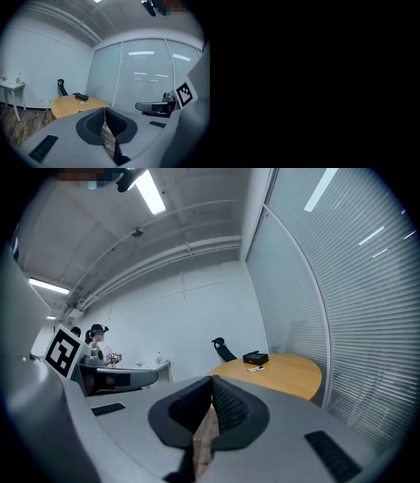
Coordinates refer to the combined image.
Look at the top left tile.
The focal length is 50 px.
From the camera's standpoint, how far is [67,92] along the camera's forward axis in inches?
59.99

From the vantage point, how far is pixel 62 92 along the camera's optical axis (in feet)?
3.420

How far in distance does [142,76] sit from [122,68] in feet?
1.581

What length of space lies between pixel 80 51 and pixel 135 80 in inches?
84.69

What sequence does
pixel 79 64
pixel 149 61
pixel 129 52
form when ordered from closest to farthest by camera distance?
1. pixel 149 61
2. pixel 129 52
3. pixel 79 64

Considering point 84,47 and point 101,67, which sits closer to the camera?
point 101,67

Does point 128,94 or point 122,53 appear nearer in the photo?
point 128,94

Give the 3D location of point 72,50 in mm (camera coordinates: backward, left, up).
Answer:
(-1406, 1210, 1212)

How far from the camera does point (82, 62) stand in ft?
5.971

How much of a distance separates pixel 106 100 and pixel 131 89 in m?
0.698

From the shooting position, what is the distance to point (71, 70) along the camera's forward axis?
5.024 ft

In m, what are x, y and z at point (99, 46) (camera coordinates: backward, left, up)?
(-1.813, 0.241, 1.563)

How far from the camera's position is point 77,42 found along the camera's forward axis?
1472 millimetres

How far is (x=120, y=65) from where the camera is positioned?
3.864 feet

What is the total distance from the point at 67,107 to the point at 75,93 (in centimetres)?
129.6

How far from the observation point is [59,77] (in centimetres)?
125.0

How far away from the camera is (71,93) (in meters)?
1.619

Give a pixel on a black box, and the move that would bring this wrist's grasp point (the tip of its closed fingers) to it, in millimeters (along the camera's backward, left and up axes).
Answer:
(80, 96), offset (-891, 540, -239)
